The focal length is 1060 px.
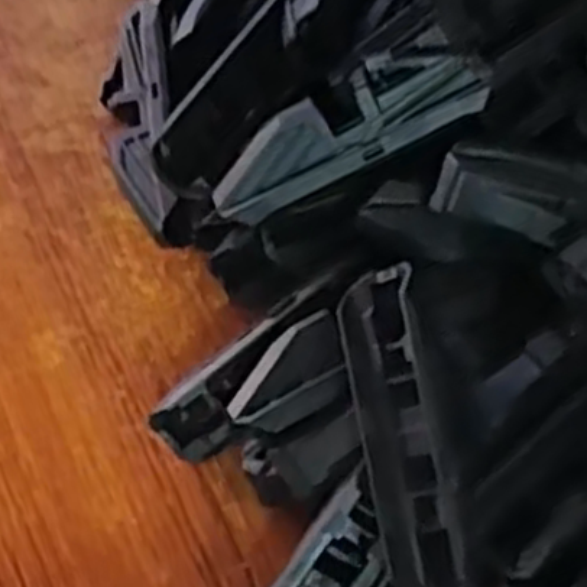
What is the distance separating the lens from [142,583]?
0.267m

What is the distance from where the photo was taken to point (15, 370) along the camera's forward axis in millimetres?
286

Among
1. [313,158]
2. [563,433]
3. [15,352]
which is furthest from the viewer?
[15,352]

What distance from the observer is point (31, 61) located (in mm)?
323

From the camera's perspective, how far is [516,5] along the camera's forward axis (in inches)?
10.75

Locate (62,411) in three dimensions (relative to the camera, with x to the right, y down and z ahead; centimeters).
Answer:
(-6.2, 3.2, 28.3)

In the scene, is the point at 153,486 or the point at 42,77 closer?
the point at 153,486

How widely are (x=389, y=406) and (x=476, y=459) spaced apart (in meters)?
0.022

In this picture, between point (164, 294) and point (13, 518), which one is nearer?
point (13, 518)

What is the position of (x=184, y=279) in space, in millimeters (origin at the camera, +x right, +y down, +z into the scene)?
(-31, -4, 301)

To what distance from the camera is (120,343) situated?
0.962ft

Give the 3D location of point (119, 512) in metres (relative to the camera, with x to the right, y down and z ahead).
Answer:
(-0.046, 0.057, 0.274)

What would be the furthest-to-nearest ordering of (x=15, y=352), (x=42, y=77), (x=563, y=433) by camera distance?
(x=42, y=77) → (x=15, y=352) → (x=563, y=433)

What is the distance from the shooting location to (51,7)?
329 mm

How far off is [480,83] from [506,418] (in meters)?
0.081

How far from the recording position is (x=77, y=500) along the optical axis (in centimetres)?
27.3

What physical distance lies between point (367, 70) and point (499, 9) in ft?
0.132

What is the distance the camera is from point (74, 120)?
0.316 metres

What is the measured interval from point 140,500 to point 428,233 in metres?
0.102

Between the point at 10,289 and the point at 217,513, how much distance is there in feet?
0.284

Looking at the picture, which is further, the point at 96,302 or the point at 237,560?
the point at 96,302

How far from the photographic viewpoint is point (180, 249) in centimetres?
30.1

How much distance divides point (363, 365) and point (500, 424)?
1.33 inches
